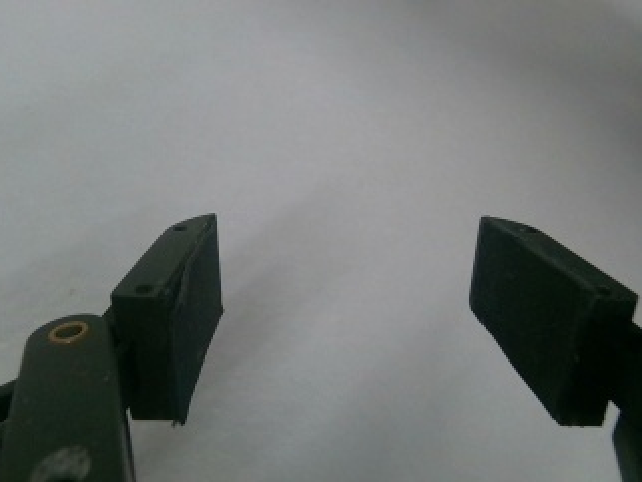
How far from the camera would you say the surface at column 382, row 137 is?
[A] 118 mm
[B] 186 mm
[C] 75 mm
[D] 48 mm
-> [B] 186 mm
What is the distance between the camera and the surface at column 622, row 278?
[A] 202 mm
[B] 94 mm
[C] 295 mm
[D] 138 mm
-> [A] 202 mm
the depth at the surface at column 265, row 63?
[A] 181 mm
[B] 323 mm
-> [A] 181 mm
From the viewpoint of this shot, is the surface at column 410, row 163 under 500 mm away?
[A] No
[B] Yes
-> [B] Yes
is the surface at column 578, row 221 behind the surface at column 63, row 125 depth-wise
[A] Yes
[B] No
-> [A] Yes
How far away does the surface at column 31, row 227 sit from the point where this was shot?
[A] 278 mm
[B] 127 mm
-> [B] 127 mm
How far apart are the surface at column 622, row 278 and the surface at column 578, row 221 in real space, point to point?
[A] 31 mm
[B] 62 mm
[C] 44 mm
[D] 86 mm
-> [A] 31 mm
